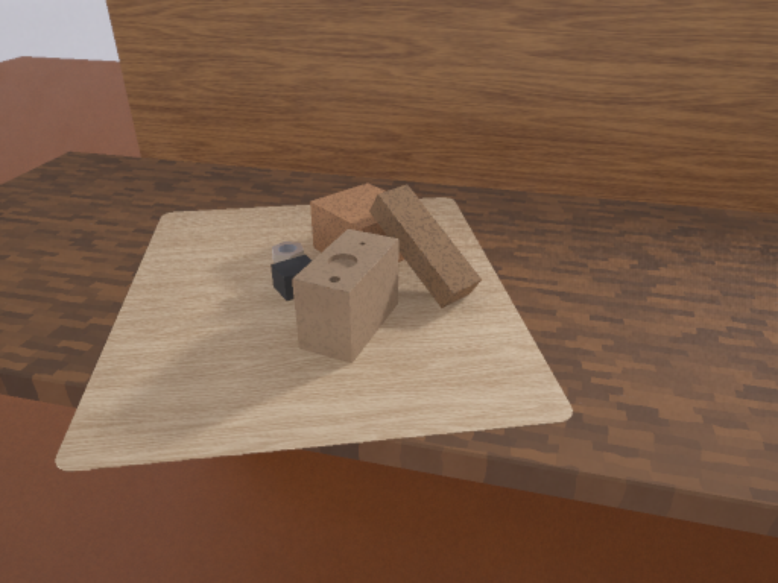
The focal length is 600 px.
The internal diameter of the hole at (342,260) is 0.03 m.
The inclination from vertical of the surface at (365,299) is 0 degrees.
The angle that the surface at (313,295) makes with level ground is 90 degrees.
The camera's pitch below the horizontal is 32 degrees.
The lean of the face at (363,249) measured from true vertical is 89 degrees.
